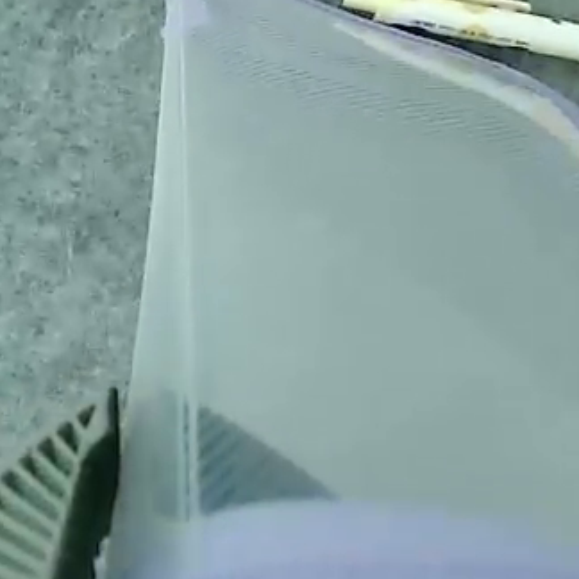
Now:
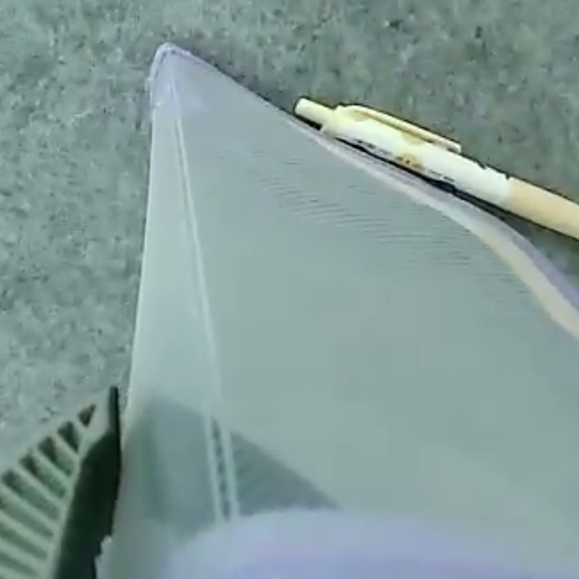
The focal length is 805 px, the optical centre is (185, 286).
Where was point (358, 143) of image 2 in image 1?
[415, 25]
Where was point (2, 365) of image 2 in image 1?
[87, 309]
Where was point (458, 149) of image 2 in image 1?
[527, 7]
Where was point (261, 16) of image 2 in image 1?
out of view
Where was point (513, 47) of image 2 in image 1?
out of view
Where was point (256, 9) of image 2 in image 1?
out of view
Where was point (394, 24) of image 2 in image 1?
out of view
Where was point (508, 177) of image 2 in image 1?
out of view
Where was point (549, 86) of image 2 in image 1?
out of view
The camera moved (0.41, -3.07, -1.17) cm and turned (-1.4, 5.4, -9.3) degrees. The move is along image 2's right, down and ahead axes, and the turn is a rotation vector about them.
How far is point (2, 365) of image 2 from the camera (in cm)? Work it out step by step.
In image 1: (87, 309)
Lens distortion: small
Corrected for the turn = (87, 309) rotated by (1.4, -5.4, 9.3) degrees = (8, 267)
Disparity in y = 267 - 365 = -98 px
Pixels from centre = 267 - 286 = -19 px
Depth = (focal length * move down - pixels from centre * move ahead) / disparity = (805 * (-3.07) - (-19) * (-1.17)) / (-98) = (-2471.35 - 22.23) / (-98) = -2493.58 / (-98) = 25.4 cm
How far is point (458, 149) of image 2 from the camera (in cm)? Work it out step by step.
In image 1: (527, 7)
Lens distortion: small
Corrected for the turn = (527, 7) rotated by (1.4, -5.4, 9.3) degrees = (484, 47)
Disparity in y = 47 - 149 = -102 px
Pixels from centre = 47 - 286 = -239 px
Depth = (focal length * move down - pixels from centre * move ahead) / disparity = (805 * (-3.07) - (-239) * (-1.17)) / (-102) = (-2471.35 - 279.63) / (-102) = -2750.98 / (-102) = 27.0 cm
